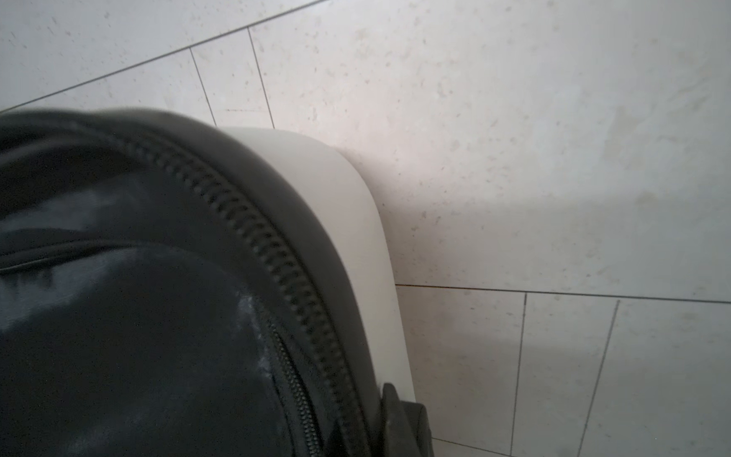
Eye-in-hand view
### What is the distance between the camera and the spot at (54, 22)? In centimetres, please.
16 centimetres

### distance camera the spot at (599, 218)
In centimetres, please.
12 centimetres

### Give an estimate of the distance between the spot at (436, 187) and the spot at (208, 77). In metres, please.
0.13 metres

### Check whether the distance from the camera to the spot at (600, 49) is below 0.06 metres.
no

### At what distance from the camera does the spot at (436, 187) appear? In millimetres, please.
134 millimetres

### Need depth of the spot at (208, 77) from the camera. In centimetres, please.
15 centimetres

